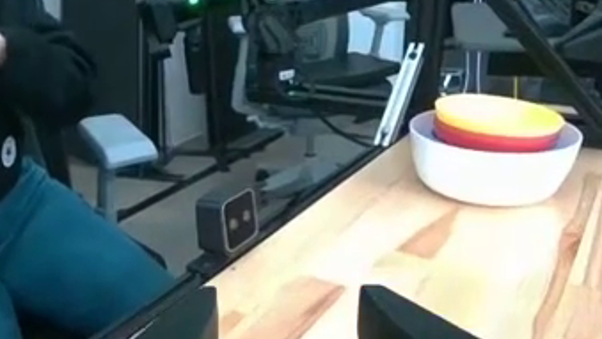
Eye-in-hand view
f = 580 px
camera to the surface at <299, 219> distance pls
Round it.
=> Depth: 54 centimetres.
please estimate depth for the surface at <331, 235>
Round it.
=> Looks like 51 centimetres.
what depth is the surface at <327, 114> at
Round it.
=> The surface at <327, 114> sits about 92 centimetres away.
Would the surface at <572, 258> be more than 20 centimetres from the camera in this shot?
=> Yep
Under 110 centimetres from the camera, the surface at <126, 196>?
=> Nope
